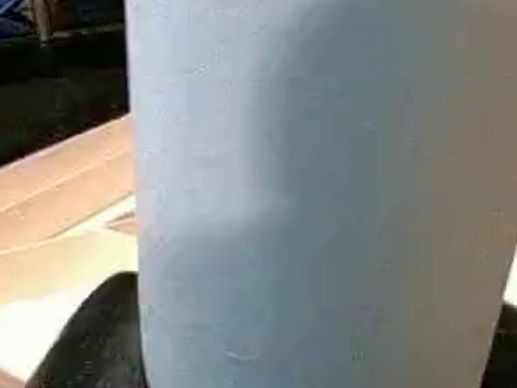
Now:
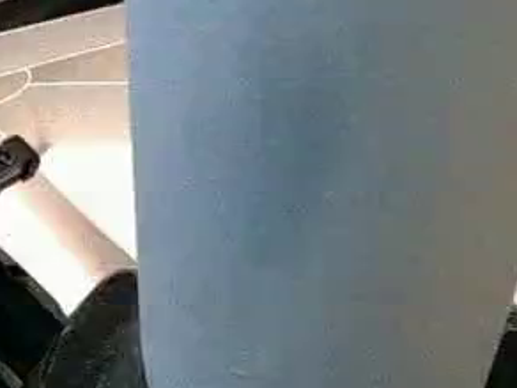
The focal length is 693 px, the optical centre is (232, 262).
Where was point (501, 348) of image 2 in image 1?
on the gripper
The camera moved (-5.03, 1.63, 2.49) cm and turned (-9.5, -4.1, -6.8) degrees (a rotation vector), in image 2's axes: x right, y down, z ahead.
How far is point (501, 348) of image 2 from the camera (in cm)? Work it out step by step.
Same point in image 1: it moves with the camera, so can't triangulate
Depth by eye ~ 7.3 cm
